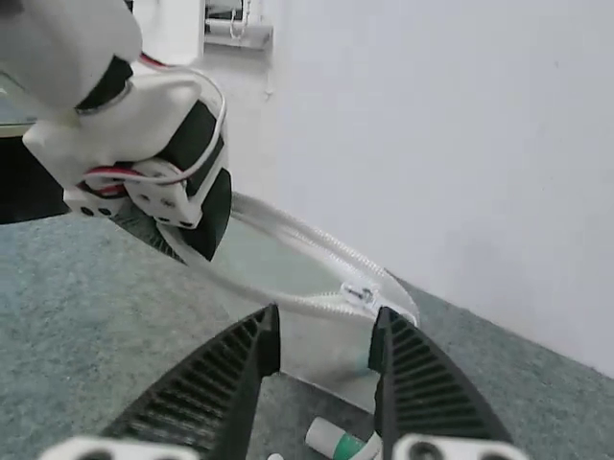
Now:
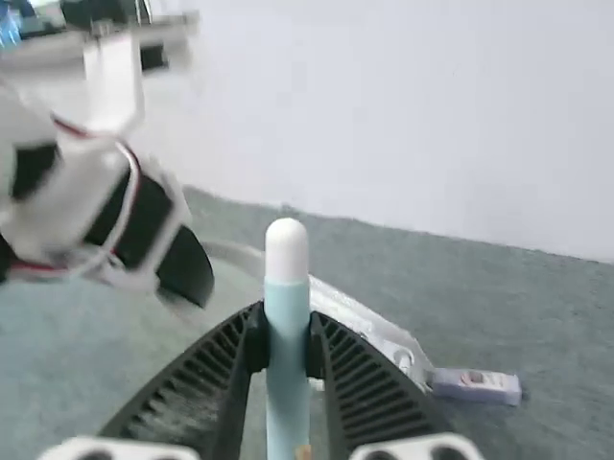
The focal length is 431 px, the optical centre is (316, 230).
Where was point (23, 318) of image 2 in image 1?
[9, 265]
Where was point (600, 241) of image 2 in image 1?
out of view
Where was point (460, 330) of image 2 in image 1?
hidden
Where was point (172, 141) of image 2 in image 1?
hidden
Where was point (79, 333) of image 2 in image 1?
[62, 299]
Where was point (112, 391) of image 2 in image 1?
[77, 378]
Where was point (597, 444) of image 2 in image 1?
out of view
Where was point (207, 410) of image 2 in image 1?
on the gripper
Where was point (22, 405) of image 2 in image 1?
out of view
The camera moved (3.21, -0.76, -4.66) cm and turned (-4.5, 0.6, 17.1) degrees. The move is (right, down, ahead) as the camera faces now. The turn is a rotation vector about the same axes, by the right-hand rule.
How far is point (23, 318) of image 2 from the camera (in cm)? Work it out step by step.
Same point in image 1: (9, 265)
Lens distortion: small
With the camera's turn undone = (9, 265) rotated by (4.5, -0.6, -17.1) degrees = (25, 321)
Disparity in y = 321 - 318 = 3 px, too small to triangulate
Estimated depth ≈ 47.2 cm
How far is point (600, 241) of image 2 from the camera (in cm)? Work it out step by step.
Same point in image 1: out of view, so can't triangulate
Estimated depth ≈ 41.7 cm
